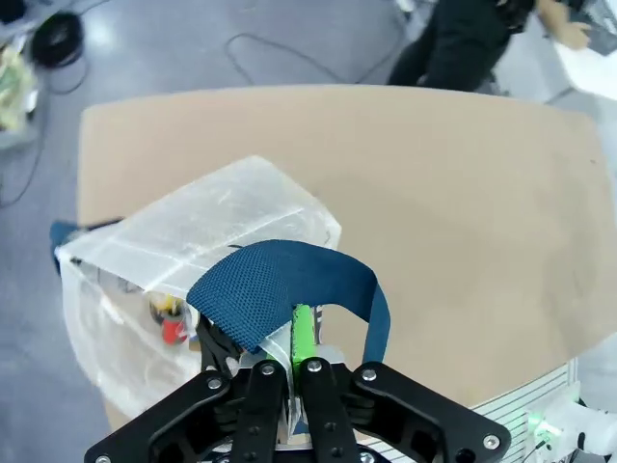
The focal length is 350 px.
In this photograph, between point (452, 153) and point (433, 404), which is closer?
point (433, 404)

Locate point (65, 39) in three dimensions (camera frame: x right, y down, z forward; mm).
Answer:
(-1389, -1165, 1316)

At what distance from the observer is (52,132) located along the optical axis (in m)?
1.297

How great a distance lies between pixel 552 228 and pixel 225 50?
5.239 feet

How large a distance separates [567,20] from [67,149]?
6.718 feet

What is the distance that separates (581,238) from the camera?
2.081 ft

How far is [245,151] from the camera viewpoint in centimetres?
52.1

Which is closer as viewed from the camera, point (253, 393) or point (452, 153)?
point (253, 393)

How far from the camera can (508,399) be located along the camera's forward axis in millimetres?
680

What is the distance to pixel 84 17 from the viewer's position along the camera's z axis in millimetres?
1366

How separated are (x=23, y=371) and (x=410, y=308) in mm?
1731

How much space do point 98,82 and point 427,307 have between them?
5.789ft

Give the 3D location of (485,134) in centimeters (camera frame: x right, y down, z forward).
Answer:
(33.3, -22.5, 60.5)

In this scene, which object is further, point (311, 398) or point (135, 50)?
point (135, 50)

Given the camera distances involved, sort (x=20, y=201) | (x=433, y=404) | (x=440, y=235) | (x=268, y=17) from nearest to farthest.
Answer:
(x=433, y=404), (x=440, y=235), (x=20, y=201), (x=268, y=17)

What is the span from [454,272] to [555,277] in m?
0.267

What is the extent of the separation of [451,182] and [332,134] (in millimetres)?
227

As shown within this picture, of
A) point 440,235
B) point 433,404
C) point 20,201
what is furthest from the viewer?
point 20,201

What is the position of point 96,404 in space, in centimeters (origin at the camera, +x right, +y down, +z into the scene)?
(-97.0, 68.7, 122.7)

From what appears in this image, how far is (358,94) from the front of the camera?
564 mm

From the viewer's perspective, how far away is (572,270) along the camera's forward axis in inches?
24.37

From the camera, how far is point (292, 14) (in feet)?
5.207

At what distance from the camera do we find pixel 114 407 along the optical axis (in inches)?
16.98
